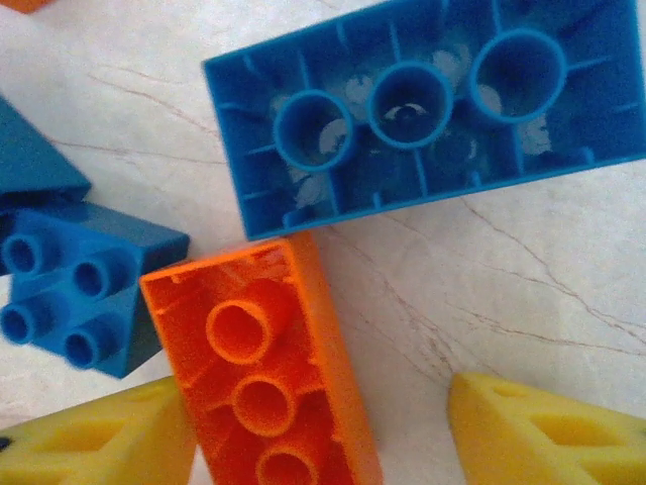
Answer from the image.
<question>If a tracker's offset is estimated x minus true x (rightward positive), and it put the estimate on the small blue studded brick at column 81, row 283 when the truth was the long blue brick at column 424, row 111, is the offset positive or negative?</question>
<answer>negative</answer>
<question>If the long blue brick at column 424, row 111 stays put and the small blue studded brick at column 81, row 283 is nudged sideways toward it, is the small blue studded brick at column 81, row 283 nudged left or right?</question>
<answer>right</answer>
